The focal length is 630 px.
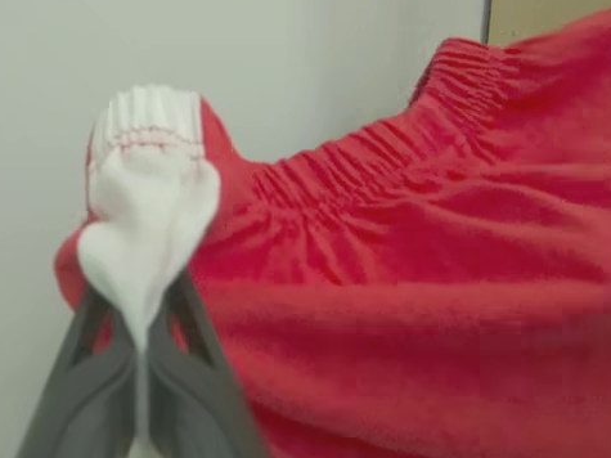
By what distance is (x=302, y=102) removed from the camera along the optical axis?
1.244 meters

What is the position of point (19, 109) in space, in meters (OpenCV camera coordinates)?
(-0.344, -0.147, 0.707)

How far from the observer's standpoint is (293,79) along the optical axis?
3.946ft

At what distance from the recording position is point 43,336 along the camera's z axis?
0.807 metres

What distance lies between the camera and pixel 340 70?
133.8 cm

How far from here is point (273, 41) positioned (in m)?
1.122

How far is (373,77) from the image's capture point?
1.472 metres

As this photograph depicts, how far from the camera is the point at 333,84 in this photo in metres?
1.331

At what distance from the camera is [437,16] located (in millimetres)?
1703

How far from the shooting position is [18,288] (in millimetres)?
758

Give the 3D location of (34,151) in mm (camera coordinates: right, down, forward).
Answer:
(-339, -100, 738)

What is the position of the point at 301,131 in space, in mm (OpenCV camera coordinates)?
(-11, -192, 1263)

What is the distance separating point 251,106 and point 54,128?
425mm

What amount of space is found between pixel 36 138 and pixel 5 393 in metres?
0.347
